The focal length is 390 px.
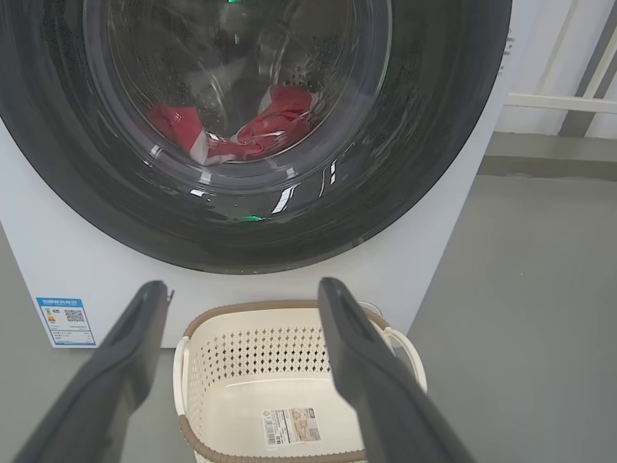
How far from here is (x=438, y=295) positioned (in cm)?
89.9

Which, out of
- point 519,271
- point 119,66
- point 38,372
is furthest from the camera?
point 519,271

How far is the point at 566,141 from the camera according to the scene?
1.689 metres

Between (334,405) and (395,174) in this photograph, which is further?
(334,405)

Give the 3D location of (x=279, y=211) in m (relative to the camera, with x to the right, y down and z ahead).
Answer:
(-0.036, -0.024, 0.473)

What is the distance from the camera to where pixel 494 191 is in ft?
4.792

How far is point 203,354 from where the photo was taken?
1.786 feet

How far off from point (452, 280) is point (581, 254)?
46.5 cm

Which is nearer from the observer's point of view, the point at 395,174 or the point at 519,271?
the point at 395,174

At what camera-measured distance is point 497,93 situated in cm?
44.4

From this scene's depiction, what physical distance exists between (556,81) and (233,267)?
1.423 meters

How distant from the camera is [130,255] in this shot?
0.515 meters

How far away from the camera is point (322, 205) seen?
47.1cm

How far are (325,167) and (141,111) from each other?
9.14 inches

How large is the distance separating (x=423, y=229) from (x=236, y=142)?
0.267 metres

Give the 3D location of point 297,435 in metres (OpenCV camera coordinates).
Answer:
(-0.015, 0.298, 0.547)

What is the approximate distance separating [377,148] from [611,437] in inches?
24.98

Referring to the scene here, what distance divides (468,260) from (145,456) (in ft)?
2.878

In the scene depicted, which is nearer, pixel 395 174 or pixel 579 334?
pixel 395 174

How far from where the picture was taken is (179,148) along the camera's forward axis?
0.472m

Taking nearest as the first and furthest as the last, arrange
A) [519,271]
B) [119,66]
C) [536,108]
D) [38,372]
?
1. [119,66]
2. [38,372]
3. [519,271]
4. [536,108]

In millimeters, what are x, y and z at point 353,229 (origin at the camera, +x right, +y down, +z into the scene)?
(53, -2, 482)

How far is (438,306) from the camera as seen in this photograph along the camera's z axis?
869 millimetres
